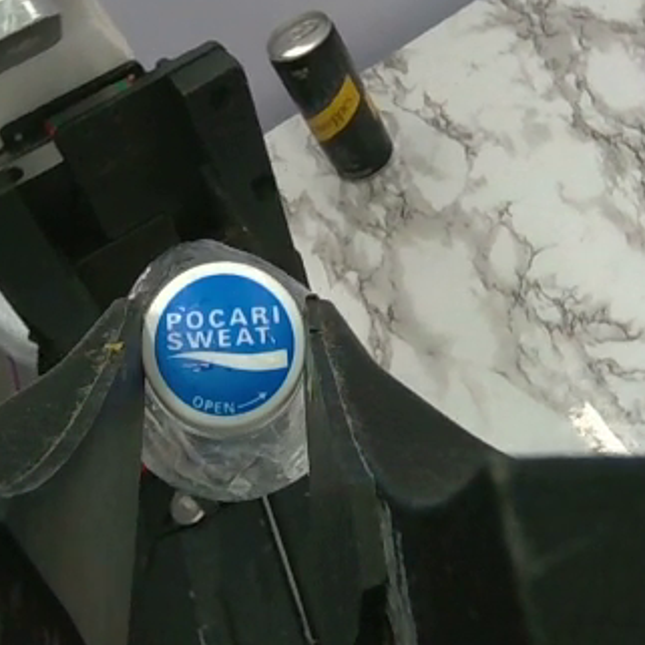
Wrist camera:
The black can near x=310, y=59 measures 5.0 cm across.
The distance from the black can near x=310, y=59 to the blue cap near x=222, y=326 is 47.9 cm.
